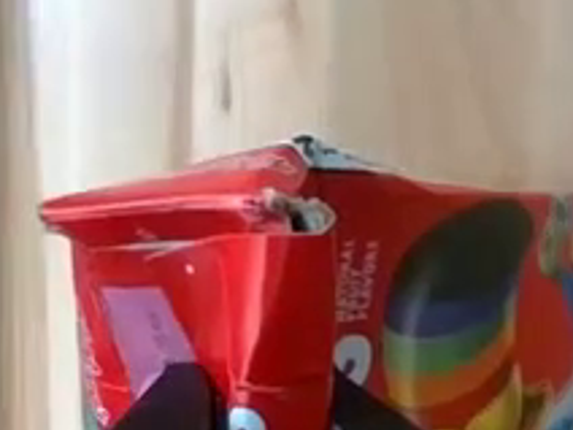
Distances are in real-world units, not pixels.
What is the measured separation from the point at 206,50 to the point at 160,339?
177mm

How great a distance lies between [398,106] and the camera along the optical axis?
0.669 ft

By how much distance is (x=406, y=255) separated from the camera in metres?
0.107

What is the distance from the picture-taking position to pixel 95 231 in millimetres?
108

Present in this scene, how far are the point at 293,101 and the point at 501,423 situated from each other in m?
0.143

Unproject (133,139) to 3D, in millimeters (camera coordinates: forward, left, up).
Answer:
(281, 50, 24)

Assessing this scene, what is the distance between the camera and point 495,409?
0.132m

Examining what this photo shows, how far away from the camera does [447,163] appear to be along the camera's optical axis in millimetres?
200

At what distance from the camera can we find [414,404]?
0.113 m

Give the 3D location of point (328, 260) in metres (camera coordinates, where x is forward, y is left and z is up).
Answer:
(0.085, -0.004, -0.004)

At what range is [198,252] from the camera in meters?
0.094

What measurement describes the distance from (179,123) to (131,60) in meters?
0.027

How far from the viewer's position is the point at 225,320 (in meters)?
0.090
